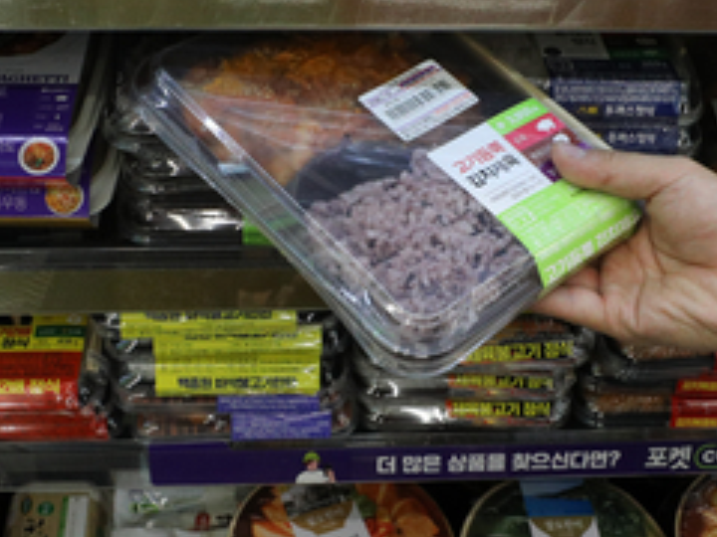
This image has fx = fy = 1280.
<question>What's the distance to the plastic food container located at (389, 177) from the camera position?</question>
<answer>0.64 meters</answer>
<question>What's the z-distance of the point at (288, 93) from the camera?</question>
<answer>0.67 meters</answer>
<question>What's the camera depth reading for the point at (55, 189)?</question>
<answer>0.66 meters</answer>
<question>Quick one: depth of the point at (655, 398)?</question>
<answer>0.83 meters</answer>
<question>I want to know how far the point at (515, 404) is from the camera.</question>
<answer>0.83 meters</answer>
